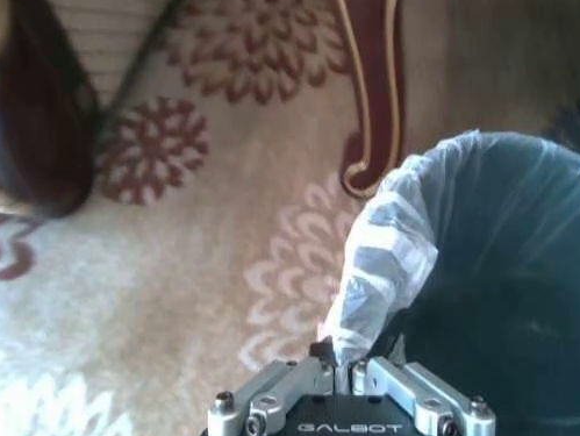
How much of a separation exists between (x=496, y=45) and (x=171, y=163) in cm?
69.7

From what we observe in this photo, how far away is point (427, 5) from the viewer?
2.846 ft

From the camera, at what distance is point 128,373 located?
1.768 feet

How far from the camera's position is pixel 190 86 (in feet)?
2.714

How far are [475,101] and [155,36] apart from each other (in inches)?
27.99

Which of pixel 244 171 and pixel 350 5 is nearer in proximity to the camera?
pixel 350 5

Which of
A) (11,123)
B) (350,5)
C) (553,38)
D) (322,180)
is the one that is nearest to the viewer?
(350,5)

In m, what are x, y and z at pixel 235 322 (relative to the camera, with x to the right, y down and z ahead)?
(-0.079, 0.116, 0.561)

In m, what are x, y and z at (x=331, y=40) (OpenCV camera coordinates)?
(0.097, -0.303, 0.855)

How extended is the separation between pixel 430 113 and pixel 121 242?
0.587 m

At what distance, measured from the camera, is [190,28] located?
3.028 feet

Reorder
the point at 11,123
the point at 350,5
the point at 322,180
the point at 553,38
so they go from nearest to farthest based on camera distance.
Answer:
1. the point at 350,5
2. the point at 11,123
3. the point at 322,180
4. the point at 553,38

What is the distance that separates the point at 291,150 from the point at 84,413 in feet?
1.467

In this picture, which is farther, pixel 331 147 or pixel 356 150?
pixel 331 147

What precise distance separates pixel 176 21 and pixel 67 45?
1.151 ft

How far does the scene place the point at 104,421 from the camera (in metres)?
0.511

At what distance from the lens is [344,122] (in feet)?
2.413

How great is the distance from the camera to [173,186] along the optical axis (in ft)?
2.295

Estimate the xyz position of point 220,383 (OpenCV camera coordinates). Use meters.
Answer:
(-0.095, 0.170, 0.522)

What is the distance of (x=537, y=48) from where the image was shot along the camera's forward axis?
76.2 cm

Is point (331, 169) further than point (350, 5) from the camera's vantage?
Yes

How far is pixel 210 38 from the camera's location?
2.946 feet

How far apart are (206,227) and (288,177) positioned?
15.8cm
